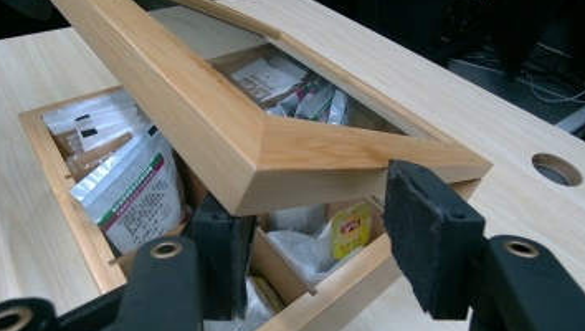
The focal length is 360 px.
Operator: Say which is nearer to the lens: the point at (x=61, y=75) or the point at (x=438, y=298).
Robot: The point at (x=438, y=298).
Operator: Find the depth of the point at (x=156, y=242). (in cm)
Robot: 7.0 cm.
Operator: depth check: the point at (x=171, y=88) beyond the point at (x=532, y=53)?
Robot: No.
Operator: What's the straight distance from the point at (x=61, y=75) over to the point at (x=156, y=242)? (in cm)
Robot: 43.1 cm.
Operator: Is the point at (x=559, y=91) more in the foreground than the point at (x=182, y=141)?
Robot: No.
